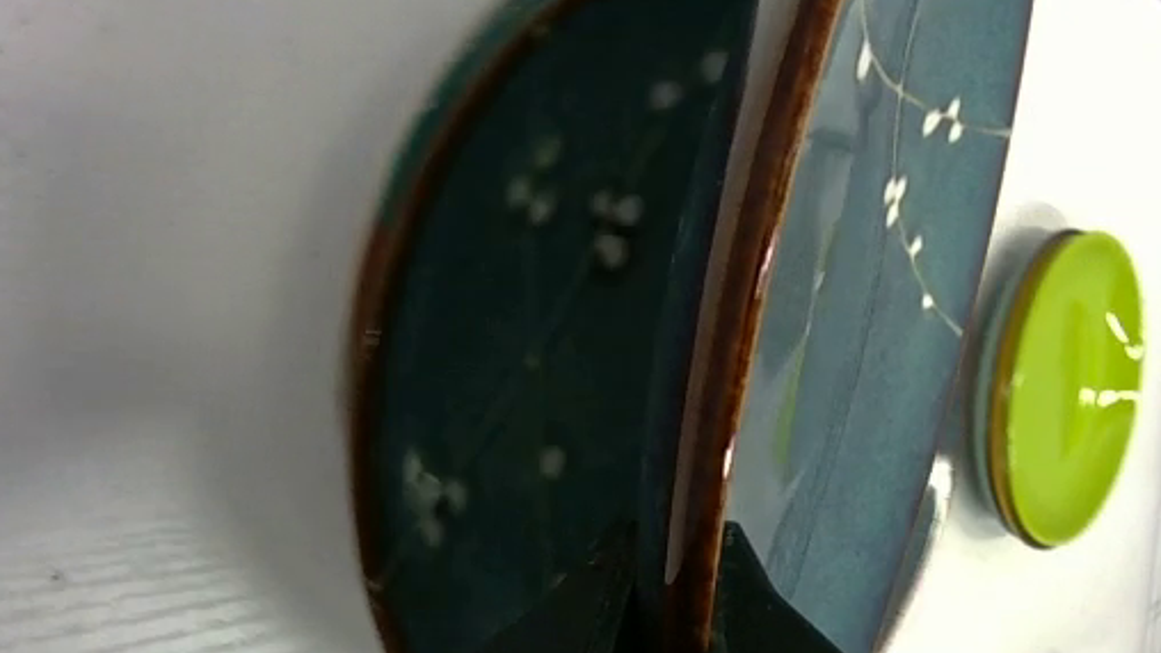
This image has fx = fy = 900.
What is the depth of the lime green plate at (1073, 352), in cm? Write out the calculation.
Actual size ≈ 14.8 cm
Opposite edges: (1050, 545), (1085, 234)
Size in the image = √((1085 − 1050)² + (545 − 234)²) = 313 px
Distance from the camera = focal length × actual size ÷ size in the image = 900 × 14.8 ÷ 313 = 42.6 cm
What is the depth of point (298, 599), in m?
0.195
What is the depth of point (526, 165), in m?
0.169
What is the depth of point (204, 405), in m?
0.175
